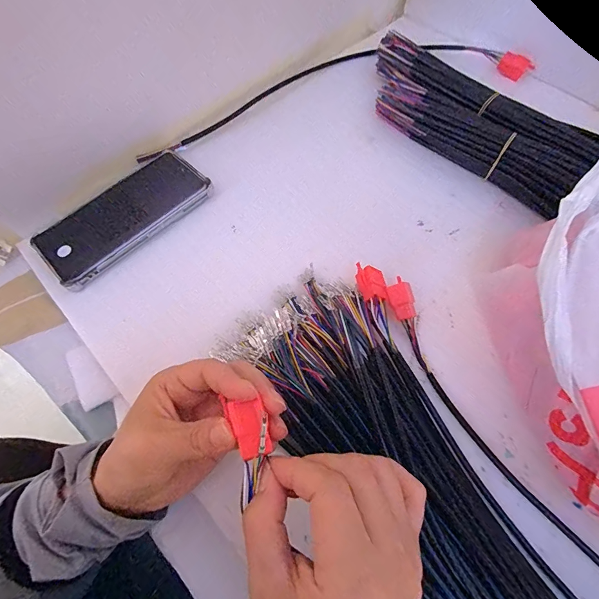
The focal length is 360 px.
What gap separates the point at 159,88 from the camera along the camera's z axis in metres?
0.373

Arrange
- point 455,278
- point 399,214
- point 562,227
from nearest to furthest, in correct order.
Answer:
point 562,227, point 455,278, point 399,214

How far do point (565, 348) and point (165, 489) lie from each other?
0.251m

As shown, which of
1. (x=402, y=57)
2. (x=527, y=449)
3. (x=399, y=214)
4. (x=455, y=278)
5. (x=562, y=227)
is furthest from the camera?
(x=402, y=57)

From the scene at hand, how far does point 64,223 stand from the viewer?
0.343 m

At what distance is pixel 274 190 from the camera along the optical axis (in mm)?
371

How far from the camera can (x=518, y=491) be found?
0.258 metres

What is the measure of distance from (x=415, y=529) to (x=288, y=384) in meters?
0.116

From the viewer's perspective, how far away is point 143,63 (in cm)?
33.7

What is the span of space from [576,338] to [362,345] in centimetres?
13.2

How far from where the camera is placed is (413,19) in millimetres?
498

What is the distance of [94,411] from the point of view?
0.291 m

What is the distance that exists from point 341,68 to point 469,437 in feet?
1.409

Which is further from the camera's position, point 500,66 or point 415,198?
point 500,66

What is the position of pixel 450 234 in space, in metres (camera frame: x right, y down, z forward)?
(0.147, -0.063, 0.348)

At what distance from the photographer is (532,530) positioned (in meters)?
0.250

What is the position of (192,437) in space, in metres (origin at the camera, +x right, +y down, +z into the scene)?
(-0.058, 0.075, 0.195)

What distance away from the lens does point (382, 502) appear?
0.165 meters

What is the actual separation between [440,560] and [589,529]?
119 millimetres

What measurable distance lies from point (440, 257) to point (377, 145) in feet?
0.505

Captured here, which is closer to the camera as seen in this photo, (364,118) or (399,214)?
(399,214)

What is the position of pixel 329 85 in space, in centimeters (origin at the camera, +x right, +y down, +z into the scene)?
(3.6, -25.9, 43.4)

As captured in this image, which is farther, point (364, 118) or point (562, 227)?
point (364, 118)
